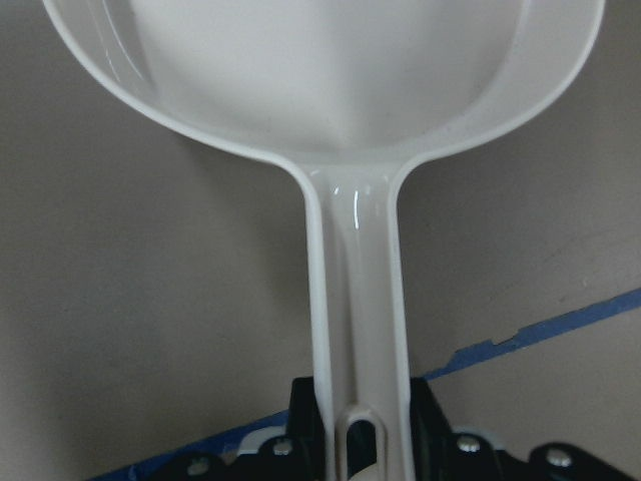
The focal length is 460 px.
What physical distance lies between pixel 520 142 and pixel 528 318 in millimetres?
94

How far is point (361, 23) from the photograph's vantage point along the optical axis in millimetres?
225

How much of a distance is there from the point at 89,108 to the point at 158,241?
0.227 feet

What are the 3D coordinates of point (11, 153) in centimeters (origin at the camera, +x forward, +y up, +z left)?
(21.3, 4.1, 14.3)

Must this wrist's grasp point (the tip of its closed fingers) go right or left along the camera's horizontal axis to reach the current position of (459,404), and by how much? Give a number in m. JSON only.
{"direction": "right", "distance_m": 0.060}

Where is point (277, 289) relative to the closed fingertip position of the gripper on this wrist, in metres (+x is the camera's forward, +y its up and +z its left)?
(0.071, 0.034, 0.035)

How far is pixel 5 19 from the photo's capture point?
0.690 feet

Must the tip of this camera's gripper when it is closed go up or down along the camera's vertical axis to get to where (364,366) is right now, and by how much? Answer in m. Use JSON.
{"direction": "up", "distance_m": 0.019}

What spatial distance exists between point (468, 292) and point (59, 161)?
0.694 ft

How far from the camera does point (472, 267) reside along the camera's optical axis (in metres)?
0.25

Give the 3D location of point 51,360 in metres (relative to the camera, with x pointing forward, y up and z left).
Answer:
(0.217, -0.055, 0.127)

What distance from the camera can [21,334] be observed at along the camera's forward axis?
215 millimetres

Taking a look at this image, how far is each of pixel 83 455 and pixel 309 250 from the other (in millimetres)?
164

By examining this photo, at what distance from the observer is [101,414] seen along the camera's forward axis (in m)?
0.22

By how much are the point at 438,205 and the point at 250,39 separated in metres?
0.12

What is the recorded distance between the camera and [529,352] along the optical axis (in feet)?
0.82

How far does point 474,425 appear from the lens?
0.810ft

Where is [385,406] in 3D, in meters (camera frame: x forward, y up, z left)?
(0.140, -0.049, -0.019)

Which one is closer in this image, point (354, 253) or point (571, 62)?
point (354, 253)

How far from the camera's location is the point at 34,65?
0.21 m

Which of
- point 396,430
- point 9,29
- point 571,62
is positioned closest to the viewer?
point 396,430

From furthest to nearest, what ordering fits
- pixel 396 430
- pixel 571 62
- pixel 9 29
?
pixel 9 29 > pixel 571 62 > pixel 396 430

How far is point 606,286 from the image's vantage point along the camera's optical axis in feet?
0.84

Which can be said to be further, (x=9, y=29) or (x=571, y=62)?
(x=9, y=29)

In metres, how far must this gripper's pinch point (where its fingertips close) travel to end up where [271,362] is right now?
0.08

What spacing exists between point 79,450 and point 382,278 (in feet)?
0.57

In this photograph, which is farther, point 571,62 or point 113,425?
point 113,425
